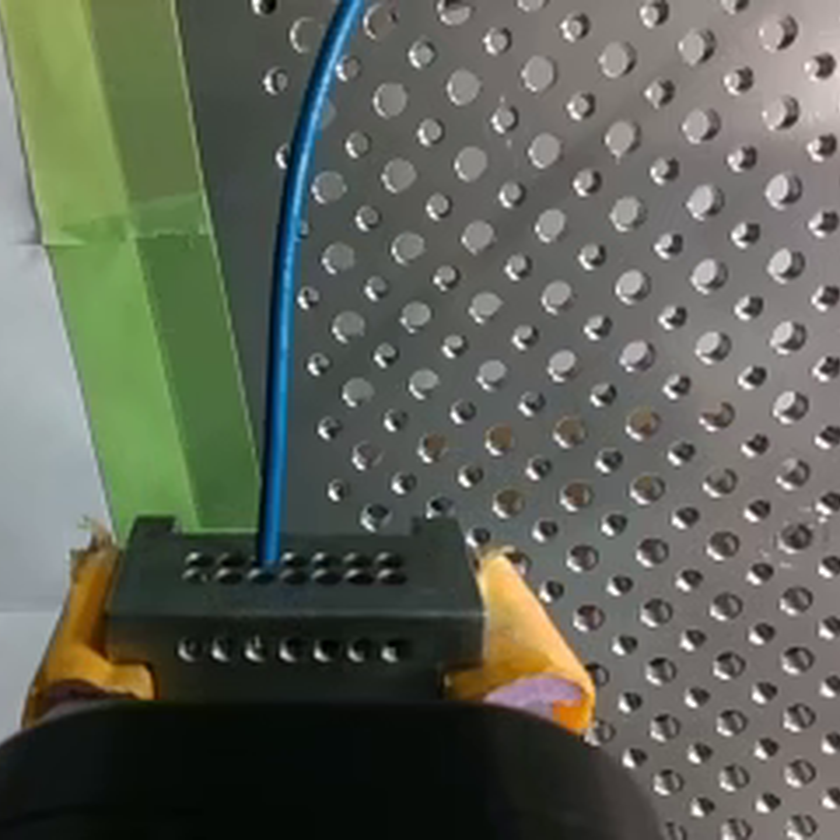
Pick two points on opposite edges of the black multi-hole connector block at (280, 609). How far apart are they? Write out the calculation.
Physical span ~ 4.0 cm
Opposite edges: (106, 609), (481, 609)
Apparent span = 481 - 106 = 375 px
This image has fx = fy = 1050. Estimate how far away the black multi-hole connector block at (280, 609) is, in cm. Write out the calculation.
Distance = focal length * physical span / apparent span = 1050 * 4.0 / 375 = 11.2 cm
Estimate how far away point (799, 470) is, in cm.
30.9
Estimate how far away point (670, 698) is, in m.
0.332
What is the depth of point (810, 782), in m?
0.335
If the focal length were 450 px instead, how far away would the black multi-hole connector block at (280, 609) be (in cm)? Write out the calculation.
Distance = focal length * physical span / apparent span = 450 * 4.0 / 375 = 4.8 cm
